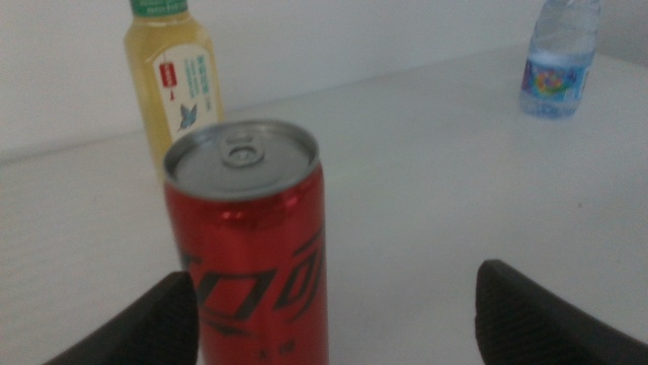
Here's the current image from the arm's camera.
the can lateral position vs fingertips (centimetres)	2.8 to the left
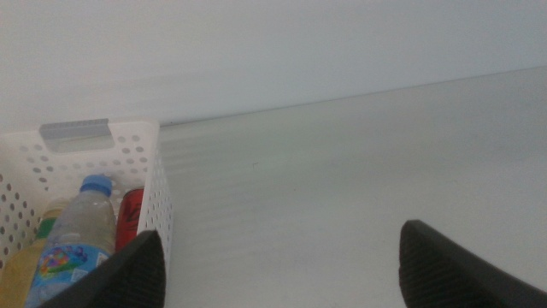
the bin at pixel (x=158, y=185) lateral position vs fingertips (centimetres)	11.9 to the left
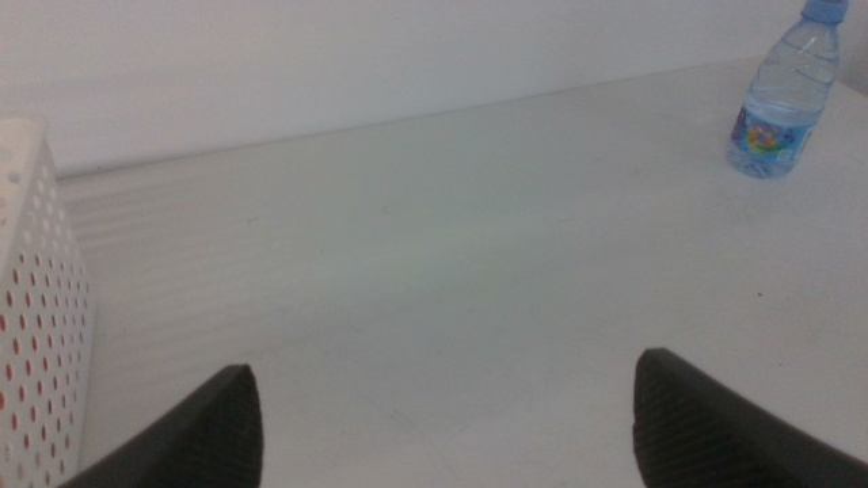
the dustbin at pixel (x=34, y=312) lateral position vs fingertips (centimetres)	20.8 to the left
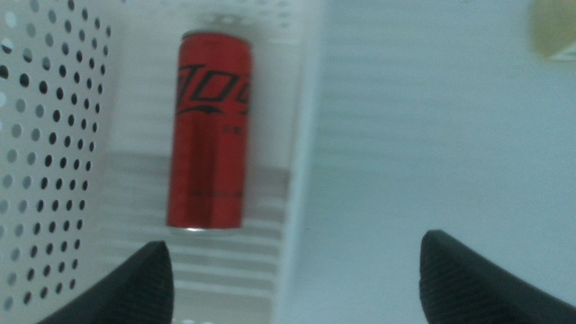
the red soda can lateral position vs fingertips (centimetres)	5.8 to the left
